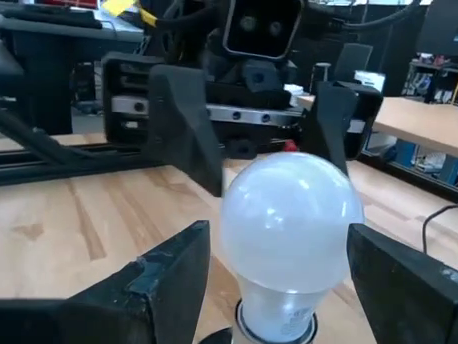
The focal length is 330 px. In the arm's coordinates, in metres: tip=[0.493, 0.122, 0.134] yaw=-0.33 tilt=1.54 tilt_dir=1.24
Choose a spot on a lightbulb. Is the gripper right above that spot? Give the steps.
Lightbulb: pixel (290, 235)
Going straight down, the gripper lands at: (278, 252)
Error right in the picture ≈ 0.004 m
Error up in the picture ≈ 0.004 m
Picture right, in the arm's axes = (cos(yaw), sin(yaw)) = (cos(-0.33), sin(-0.33)) = (0.946, -0.324)
Picture up, in the arm's axes = (-sin(yaw), cos(yaw)) = (0.324, 0.946)
Move = error right × picture right + error up × picture up = 0.004 × (0.946, -0.324) + 0.004 × (0.324, 0.946) = (0.005, 0.002) m
Goal = tip + move = (0.493, 0.122) + (0.005, 0.002) = (0.498, 0.124) m
Distance to move = √(0.005² + 0.002²) = 0.005 m
Lined up (within 0.02 m)? 0.005 < 0.02, so yes
